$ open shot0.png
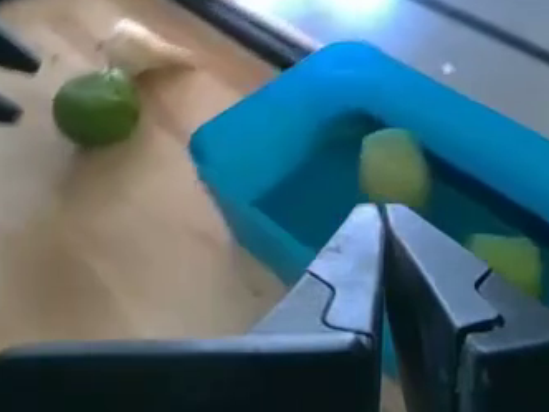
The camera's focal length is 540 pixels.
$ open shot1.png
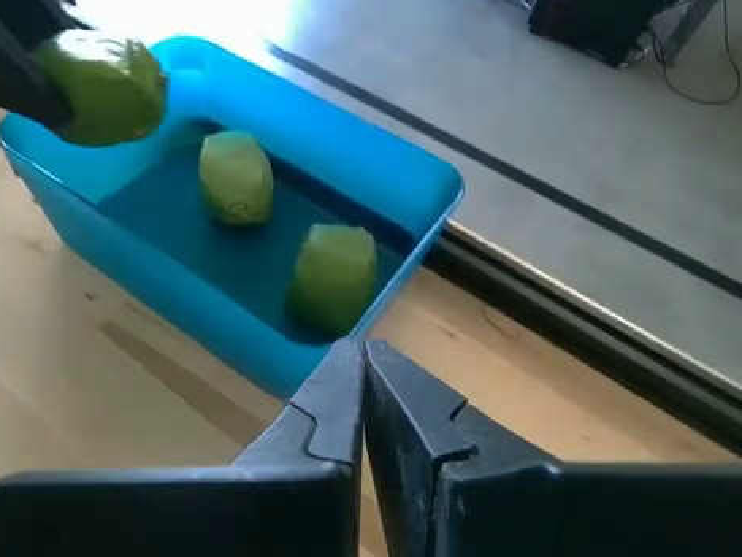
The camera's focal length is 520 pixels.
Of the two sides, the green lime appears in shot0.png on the left.
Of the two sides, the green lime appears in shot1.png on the left.
